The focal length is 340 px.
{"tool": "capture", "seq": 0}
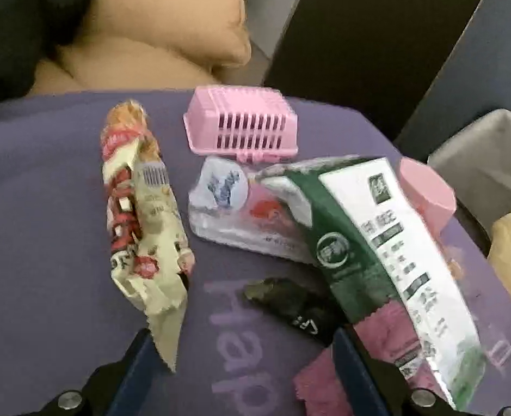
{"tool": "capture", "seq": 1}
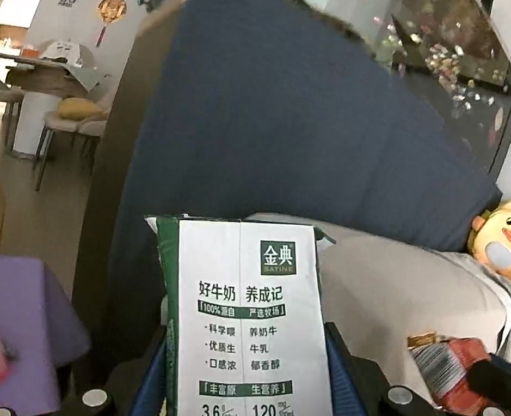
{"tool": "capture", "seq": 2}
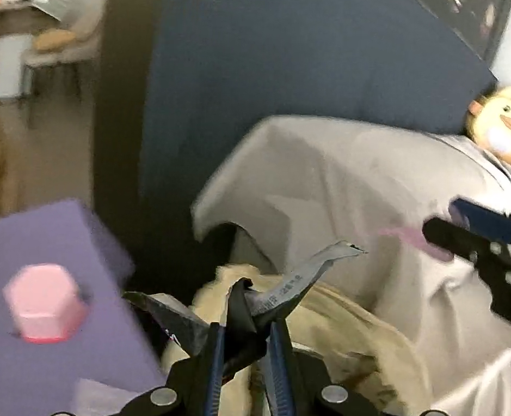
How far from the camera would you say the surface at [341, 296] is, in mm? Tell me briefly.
Around 337 mm.
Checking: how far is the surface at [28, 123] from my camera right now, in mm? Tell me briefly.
That's 1775 mm.
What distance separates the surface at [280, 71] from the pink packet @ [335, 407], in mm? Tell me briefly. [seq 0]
Just about 777 mm.
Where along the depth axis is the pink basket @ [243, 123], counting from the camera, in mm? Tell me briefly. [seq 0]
Its depth is about 228 mm.
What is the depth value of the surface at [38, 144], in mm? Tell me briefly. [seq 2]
About 1595 mm from the camera.
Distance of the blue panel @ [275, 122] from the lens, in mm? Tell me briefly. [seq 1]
The depth is 405 mm.
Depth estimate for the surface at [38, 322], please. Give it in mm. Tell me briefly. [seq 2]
That's 210 mm.
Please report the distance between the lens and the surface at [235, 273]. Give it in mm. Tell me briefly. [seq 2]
The depth is 292 mm.
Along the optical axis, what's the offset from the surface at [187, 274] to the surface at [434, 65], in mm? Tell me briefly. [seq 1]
481 mm farther.
